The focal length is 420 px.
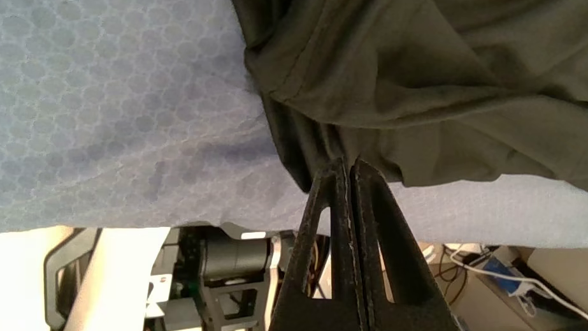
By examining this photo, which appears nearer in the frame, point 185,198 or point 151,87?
point 151,87

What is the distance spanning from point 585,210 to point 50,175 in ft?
1.491

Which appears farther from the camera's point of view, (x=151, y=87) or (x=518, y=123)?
(x=518, y=123)

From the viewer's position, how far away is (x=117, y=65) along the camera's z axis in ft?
0.486

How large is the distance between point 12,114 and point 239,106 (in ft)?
0.256

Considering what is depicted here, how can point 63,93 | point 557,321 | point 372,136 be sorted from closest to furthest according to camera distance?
point 63,93
point 372,136
point 557,321

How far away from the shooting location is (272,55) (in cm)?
15.2

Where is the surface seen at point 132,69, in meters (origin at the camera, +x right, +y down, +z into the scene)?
(-0.057, -0.034, 0.151)

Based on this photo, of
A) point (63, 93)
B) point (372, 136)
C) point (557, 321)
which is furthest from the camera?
point (557, 321)

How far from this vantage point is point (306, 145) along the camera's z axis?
0.175 m

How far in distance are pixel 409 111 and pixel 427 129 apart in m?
0.031

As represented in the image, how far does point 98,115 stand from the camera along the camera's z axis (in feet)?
0.510

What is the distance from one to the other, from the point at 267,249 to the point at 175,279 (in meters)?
0.169

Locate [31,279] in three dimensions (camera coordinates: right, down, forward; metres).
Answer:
(-0.365, 0.158, 0.582)

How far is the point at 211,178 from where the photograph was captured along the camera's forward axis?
18.8cm

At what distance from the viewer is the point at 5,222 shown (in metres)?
0.184

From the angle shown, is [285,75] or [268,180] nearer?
[285,75]

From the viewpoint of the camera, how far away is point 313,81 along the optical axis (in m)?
0.160

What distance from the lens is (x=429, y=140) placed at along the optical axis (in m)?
0.210

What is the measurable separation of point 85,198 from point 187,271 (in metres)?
0.584

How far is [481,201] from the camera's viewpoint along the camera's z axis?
12.47 inches

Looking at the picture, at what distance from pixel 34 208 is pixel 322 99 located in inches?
5.19

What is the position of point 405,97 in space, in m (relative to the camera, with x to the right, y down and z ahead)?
(0.048, -0.029, 0.177)
